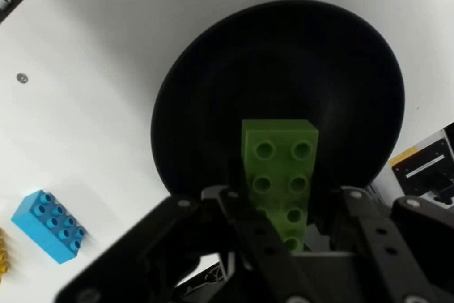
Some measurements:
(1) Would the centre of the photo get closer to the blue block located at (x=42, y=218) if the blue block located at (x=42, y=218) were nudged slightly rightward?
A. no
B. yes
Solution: B
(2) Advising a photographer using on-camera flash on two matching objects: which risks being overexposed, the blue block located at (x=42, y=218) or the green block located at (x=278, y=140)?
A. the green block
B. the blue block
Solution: A
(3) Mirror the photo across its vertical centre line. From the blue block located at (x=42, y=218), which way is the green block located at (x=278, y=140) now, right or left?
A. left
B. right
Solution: A
